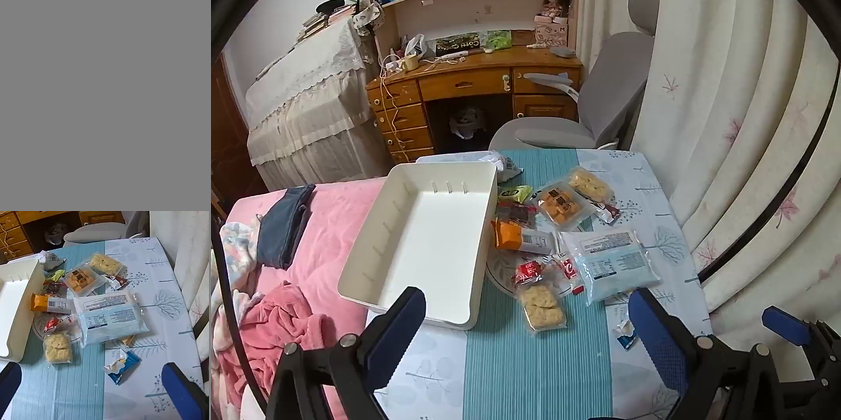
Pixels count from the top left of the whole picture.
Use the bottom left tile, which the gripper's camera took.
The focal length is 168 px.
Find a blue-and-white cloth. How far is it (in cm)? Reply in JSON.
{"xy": [148, 392], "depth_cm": 31.9}
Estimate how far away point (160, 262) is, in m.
0.50
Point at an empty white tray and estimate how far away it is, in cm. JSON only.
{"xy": [1, 307], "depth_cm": 53.4}
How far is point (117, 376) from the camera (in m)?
0.34
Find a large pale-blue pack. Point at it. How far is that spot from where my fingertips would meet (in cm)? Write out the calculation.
Where the fingertips would meet: at (93, 361), depth ≈ 12.9 cm
Large pale-blue pack: at (110, 323), depth ≈ 36.8 cm
Forward = object depth − fingertip depth = 36.8 − 12.9 = 23.9 cm
Right of the fingertips ≈ 4.0 cm
Down from the fingertips ≈ -1.7 cm
Distance = √(forward² + right² + down²) = √(23.9² + 4.0² + (-1.7)²) = 24.3 cm
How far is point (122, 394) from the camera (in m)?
0.33
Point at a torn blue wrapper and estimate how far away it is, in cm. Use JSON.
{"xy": [122, 365], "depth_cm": 33.4}
